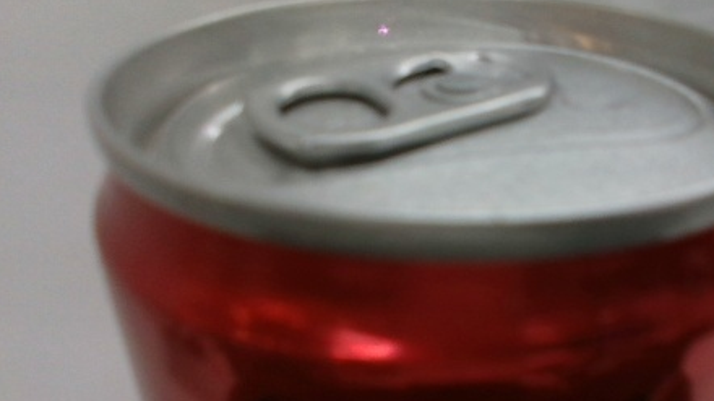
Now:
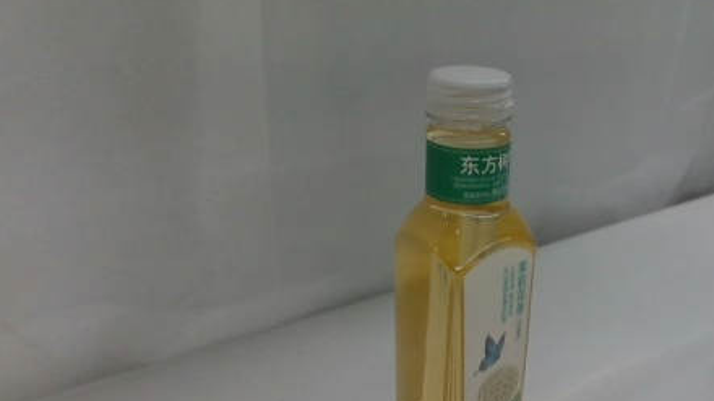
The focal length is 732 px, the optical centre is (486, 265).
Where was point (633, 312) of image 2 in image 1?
out of view
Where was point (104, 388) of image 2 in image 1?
out of view
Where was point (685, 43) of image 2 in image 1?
out of view
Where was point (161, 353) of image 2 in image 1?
out of view
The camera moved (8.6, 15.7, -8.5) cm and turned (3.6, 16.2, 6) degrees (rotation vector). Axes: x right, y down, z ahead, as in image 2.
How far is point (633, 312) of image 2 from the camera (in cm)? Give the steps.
Match in image 1: out of view, so can't triangulate
Depth ≈ 51.3 cm
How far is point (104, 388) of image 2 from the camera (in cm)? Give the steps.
Match in image 1: out of view, so can't triangulate
Depth ≈ 43.6 cm
